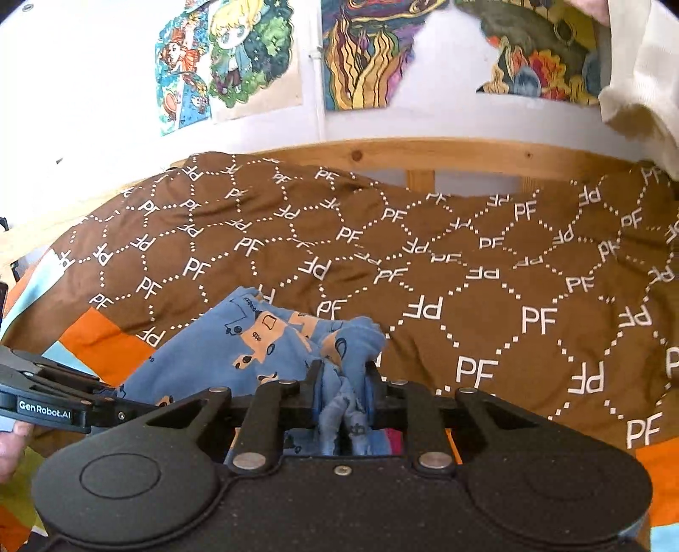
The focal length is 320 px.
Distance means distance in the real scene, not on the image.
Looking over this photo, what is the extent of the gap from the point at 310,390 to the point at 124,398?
16.5 cm

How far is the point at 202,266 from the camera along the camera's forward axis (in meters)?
0.376

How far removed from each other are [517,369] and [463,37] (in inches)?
21.19

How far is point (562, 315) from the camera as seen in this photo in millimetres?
222

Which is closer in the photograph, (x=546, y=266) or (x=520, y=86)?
(x=546, y=266)

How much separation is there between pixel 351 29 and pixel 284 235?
17.04 inches

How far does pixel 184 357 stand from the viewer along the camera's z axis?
21.2cm

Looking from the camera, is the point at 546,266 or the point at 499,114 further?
the point at 499,114

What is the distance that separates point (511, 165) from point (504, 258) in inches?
7.76

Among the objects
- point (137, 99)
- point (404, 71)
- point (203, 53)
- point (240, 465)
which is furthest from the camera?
point (137, 99)

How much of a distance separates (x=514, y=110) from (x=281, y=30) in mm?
493

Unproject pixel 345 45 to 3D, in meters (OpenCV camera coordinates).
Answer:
(0.005, -0.475, 0.469)

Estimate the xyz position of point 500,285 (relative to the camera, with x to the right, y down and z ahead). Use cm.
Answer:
(14.6, -0.8, 26.7)

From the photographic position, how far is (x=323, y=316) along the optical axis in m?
0.320

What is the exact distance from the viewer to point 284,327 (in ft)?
0.751

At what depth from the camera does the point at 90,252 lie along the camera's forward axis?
0.344 metres

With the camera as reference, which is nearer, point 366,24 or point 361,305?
point 361,305

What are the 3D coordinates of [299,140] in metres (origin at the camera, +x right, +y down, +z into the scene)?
(-0.089, -0.319, 0.603)

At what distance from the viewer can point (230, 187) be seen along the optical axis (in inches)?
18.52

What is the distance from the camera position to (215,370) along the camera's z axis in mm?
209

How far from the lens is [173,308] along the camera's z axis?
13.87 inches

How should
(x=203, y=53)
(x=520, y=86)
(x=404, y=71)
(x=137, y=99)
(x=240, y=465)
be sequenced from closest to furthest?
(x=240, y=465)
(x=520, y=86)
(x=404, y=71)
(x=203, y=53)
(x=137, y=99)

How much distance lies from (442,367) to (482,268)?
0.120 meters
